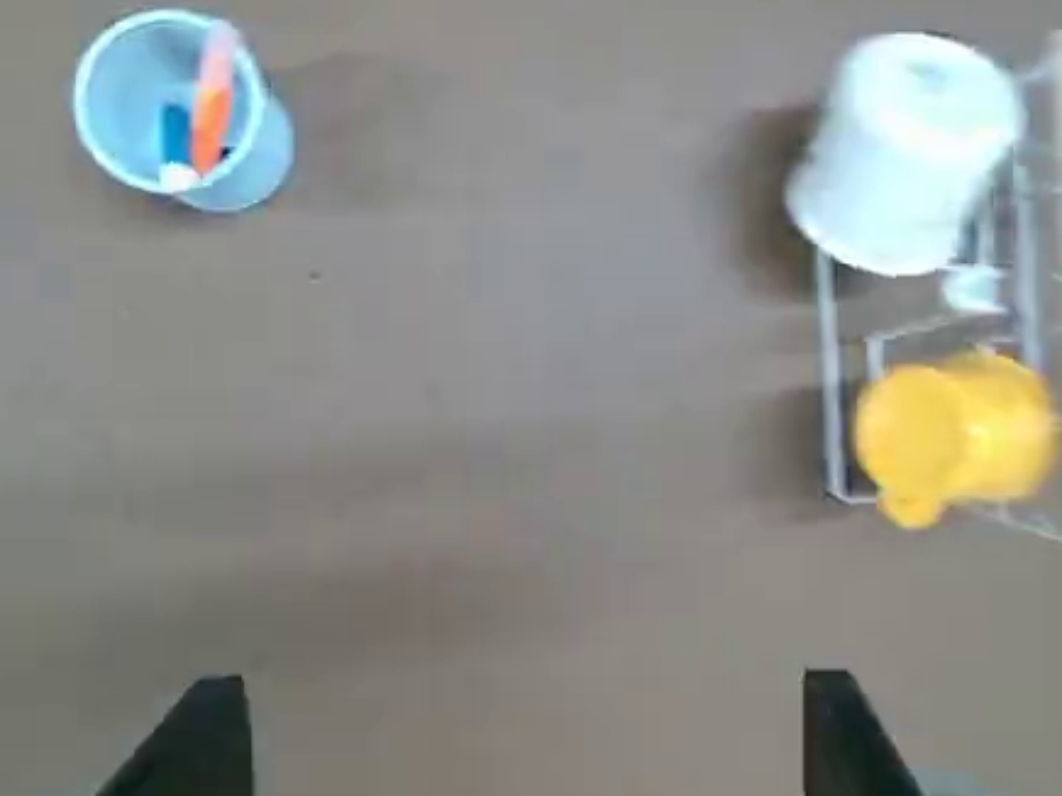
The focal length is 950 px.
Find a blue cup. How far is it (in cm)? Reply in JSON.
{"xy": [135, 72], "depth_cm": 48.4}
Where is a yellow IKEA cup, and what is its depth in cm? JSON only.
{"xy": [960, 428], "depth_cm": 42.8}
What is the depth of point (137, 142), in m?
0.49
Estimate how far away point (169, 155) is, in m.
0.50
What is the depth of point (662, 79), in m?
0.58
